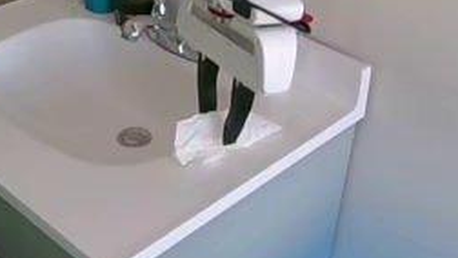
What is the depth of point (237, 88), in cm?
82.8
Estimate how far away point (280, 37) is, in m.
0.756
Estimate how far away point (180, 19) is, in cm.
90.0
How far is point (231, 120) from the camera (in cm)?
85.0
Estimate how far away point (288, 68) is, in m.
0.773
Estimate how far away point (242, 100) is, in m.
0.832
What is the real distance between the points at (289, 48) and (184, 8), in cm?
18.2
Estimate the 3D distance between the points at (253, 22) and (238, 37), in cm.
5.7
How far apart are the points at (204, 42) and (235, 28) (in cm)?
6.8
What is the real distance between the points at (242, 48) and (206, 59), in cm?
9.5
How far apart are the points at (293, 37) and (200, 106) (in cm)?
18.8
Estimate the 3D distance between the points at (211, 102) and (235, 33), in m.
0.132
